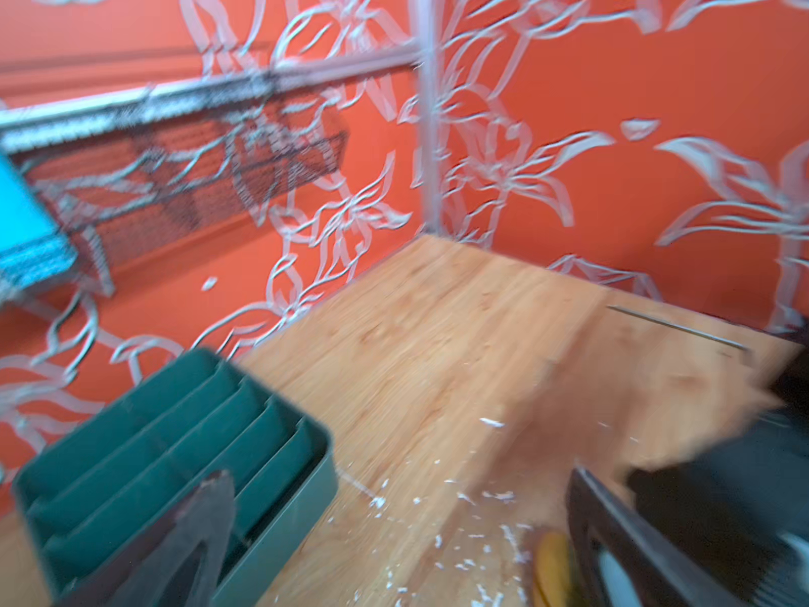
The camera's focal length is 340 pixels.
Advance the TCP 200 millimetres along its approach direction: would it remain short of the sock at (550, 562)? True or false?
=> False
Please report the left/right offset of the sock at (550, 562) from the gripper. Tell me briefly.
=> 155 millimetres to the right or so.
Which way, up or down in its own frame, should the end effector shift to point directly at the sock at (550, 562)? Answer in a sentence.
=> It's down in the gripper's frame.
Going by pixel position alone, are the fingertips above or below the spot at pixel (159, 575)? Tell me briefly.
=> In the 2D image, the fingertips are above the spot at pixel (159, 575).
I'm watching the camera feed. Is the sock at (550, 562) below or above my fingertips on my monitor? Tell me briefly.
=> The sock at (550, 562) appears below the fingertips in the image.
